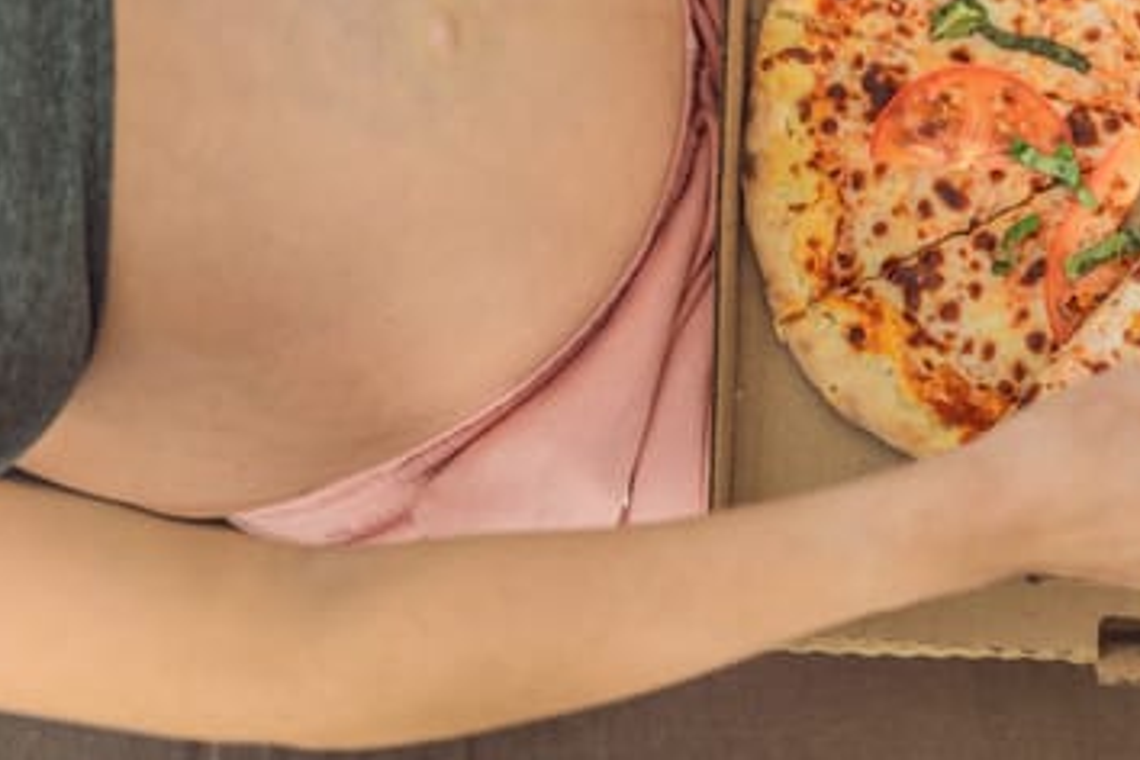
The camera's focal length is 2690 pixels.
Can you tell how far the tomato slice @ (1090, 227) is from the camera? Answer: 1067 mm
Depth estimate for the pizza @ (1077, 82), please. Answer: 1085 mm
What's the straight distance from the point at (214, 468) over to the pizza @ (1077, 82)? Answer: 371 mm
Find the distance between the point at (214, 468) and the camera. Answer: 976 mm
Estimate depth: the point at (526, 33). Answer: 951 mm
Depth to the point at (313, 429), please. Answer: 973 mm
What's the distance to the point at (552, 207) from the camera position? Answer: 967 mm
